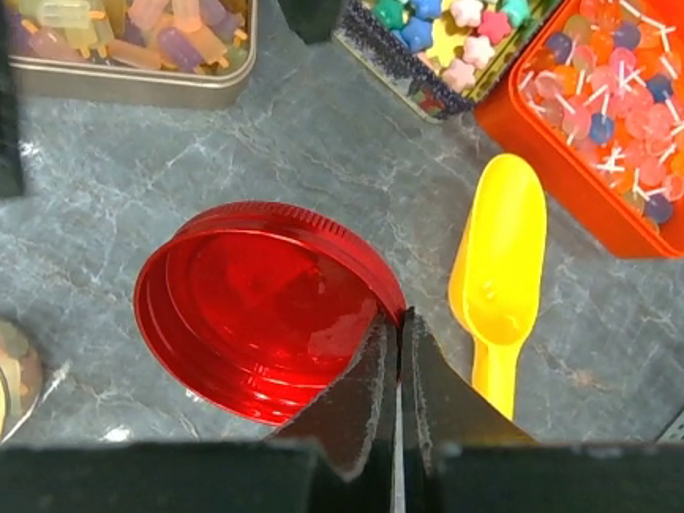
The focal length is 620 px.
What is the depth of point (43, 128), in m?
0.34
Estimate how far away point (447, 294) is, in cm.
42.3
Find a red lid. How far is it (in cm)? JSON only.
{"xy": [259, 302], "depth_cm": 15.8}
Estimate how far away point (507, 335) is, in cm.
39.0
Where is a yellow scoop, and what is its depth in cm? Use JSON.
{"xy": [498, 264], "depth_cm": 38.6}
